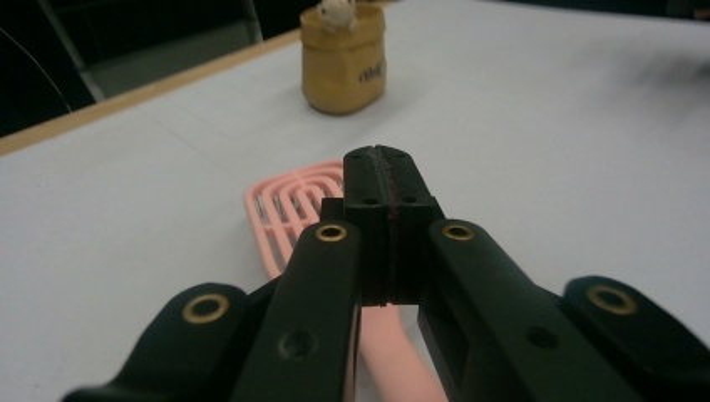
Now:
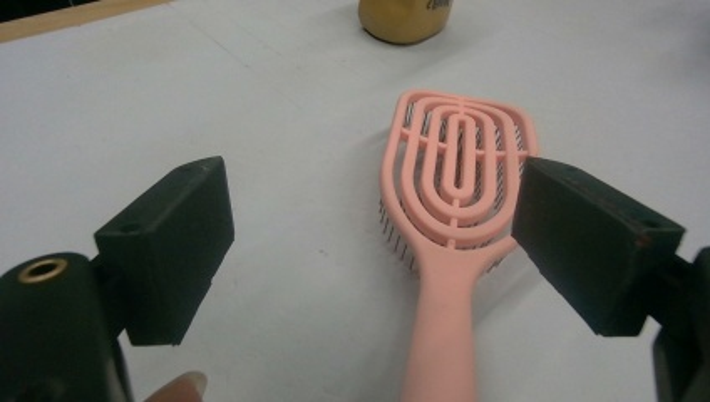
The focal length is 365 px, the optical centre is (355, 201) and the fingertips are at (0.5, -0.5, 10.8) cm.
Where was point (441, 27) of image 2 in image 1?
[379, 93]
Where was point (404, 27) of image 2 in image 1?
[342, 100]
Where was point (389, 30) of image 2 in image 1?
[330, 104]
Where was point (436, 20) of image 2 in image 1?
[371, 90]
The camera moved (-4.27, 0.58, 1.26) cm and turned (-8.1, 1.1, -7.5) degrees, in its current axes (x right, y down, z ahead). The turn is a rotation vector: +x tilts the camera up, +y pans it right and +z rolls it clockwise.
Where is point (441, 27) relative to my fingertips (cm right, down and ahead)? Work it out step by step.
Same point in image 1: (379, 93)
Lens distortion: small
Without the rotation = (379, 93) rotated by (8.1, -1.1, 7.5) degrees = (391, 38)
Shift in x = 391 - 441 = -50 px
Pixels from centre = 391 - 355 = 36 px
Depth = (focal length · move right - pixels from centre · move ahead) / shift = (365 · (-4.27) - 36 · 1.26) / (-50) = (-1558.55 - 45.36) / (-50) = -1603.91 / (-50) = 32.1 cm
Right of the camera = (x - centre x) · depth / focal length = (441 - 355) · 32.1 / 365 = 7.6 cm
Down from the camera = (y - centre y) · depth / focal length = (27 - 201) · 32.1 / 365 = -15.3 cm
From the fingertips = (right, down, depth) - fingertips = (7.6, -15.3, 32.1) - (0.5, -0.5, 10.8) = (7.1, -14.8, 21.3) cm
Would closing now pinch that exact spot? no
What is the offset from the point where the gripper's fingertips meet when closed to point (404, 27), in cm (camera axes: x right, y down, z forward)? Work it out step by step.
Same point in image 1: (342, 100)
Lens distortion: small
Without the rotation = (342, 100) rotated by (8.1, -1.1, 7.5) degrees = (352, 40)
Shift in x = 352 - 404 = -52 px
Pixels from centre = 352 - 355 = -3 px
Depth = (focal length · move right - pixels from centre · move ahead) / shift = (365 · (-4.27) - (-3) · 1.26) / (-52) = (-1558.55 - (-3.78)) / (-52) = -1554.77 / (-52) = 29.9 cm
Right of the camera = (x - centre x) · depth / focal length = (404 - 355) · 29.9 / 365 = 4.0 cm
Down from the camera = (y - centre y) · depth / focal length = (27 - 201) · 29.9 / 365 = -14.3 cm
From the fingertips = (right, down, depth) - fingertips = (4.0, -14.3, 29.9) - (0.5, -0.5, 10.8) = (3.5, -13.8, 19.1) cm
Would closing now pinch that exact spot? no
